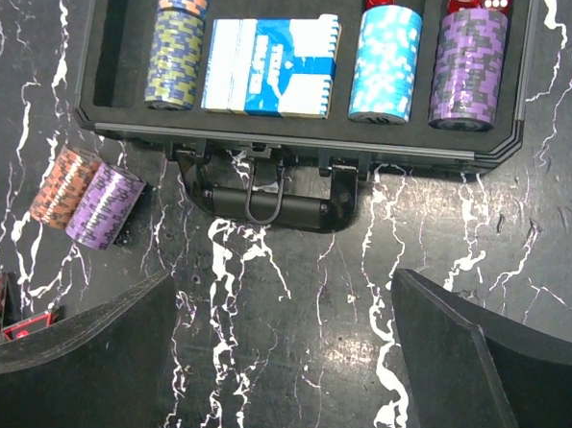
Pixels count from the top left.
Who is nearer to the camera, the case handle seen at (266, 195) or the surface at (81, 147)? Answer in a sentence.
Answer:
Of the case handle seen at (266, 195) and the surface at (81, 147), nearest the camera position is the case handle seen at (266, 195).
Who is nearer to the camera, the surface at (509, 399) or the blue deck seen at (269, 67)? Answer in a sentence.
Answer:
Of the surface at (509, 399) and the blue deck seen at (269, 67), nearest the camera position is the surface at (509, 399).
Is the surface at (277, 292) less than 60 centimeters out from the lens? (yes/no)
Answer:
yes
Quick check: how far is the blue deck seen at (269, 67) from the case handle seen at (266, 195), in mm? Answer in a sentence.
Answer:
The estimated distance from the case handle seen at (266, 195) to the blue deck seen at (269, 67) is 93 millimeters.
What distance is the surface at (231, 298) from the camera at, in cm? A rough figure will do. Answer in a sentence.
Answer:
The camera sees the surface at (231, 298) at a depth of 35 centimeters.
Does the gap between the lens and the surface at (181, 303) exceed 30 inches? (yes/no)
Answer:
no
